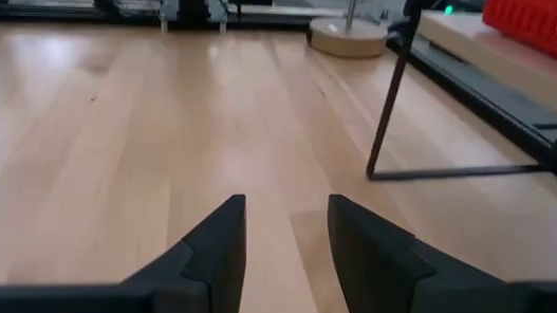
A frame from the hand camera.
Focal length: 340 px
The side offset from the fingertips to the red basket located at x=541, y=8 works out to 14 cm to the right.
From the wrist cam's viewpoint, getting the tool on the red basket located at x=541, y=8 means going up.
